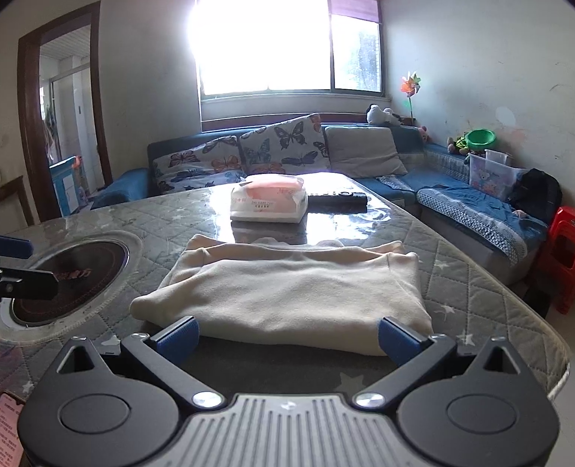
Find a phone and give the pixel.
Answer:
[6, 430]

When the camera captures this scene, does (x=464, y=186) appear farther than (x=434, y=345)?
Yes

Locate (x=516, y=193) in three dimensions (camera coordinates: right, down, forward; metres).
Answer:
(1.476, -0.290, 1.321)

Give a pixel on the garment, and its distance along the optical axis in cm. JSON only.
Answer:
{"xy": [288, 288], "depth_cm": 26.9}

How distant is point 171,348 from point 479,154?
2.187 m

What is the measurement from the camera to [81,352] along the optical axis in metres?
0.064

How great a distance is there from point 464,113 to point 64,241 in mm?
2644

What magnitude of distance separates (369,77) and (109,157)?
284.5cm

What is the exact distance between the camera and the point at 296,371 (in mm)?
207

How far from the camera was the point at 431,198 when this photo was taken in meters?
1.552

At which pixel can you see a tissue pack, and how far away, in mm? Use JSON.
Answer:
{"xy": [268, 204], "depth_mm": 438}

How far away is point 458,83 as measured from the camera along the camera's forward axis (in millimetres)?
1819

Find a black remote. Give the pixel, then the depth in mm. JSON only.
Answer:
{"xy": [339, 199], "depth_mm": 514}

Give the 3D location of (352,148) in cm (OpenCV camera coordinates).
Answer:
(49.2, -65.6, 201.8)

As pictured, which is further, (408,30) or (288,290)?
(408,30)

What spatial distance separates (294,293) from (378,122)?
2354 millimetres

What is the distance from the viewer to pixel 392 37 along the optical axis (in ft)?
7.959

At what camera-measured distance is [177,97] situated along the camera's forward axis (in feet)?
5.907

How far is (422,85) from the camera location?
7.371ft

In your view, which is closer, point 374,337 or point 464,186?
point 374,337

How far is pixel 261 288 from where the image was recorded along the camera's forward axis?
272mm
